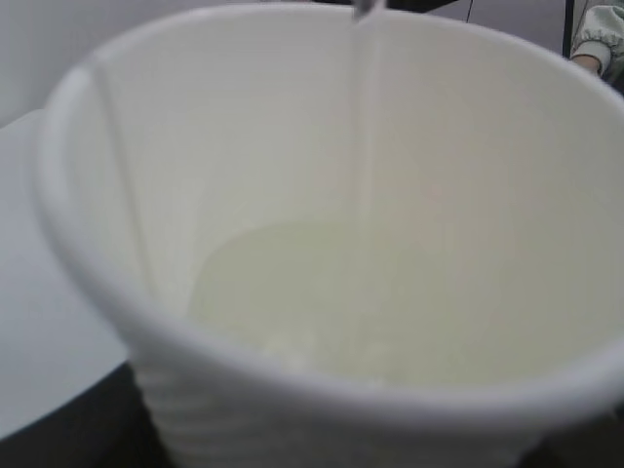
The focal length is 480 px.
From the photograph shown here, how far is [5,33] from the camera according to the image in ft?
1.778

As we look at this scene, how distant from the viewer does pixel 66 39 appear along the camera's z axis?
0.586 m

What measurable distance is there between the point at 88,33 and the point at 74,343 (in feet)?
1.416

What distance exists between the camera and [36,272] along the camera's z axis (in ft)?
1.227

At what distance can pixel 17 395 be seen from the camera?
288mm

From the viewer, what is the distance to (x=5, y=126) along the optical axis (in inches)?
22.76

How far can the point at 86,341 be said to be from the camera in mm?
321

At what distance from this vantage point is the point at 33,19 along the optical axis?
55.5cm

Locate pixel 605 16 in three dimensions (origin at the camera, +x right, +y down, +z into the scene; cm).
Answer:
(58.3, -40.1, 95.9)

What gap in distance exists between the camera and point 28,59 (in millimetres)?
573

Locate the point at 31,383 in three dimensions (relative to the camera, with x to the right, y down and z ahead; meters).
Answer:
(-0.170, 0.101, 0.294)

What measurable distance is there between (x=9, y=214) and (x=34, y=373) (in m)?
0.195

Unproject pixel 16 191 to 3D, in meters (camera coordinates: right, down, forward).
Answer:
(-0.284, -0.025, 0.464)

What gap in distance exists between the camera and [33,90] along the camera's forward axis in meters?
0.594
